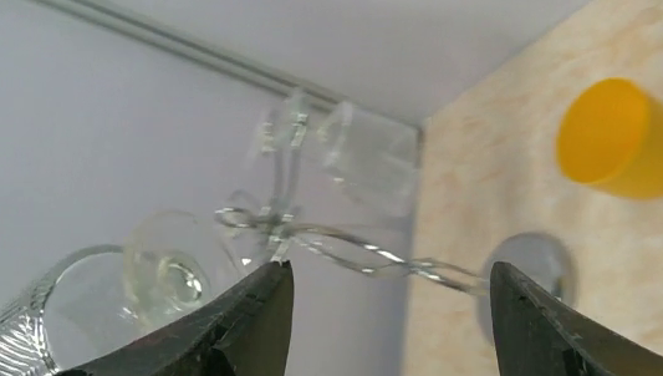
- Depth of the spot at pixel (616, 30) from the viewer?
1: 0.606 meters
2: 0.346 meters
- 1
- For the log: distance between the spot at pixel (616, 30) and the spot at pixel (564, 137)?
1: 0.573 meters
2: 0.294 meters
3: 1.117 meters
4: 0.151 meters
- 2
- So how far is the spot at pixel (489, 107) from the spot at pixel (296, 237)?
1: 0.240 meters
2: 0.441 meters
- 2
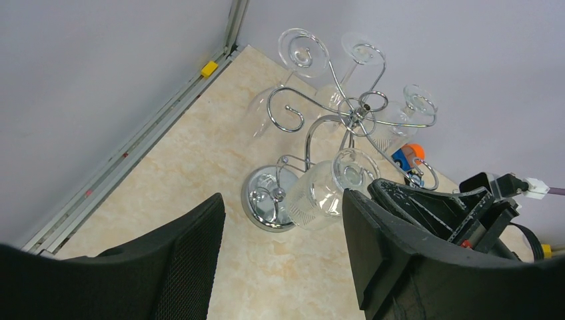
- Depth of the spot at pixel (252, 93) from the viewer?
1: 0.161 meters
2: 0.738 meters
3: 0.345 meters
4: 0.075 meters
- 2
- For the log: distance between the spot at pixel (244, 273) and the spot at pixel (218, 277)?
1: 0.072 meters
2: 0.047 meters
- 2
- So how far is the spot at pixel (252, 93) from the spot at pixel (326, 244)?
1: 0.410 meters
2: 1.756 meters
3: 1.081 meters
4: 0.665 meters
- 1
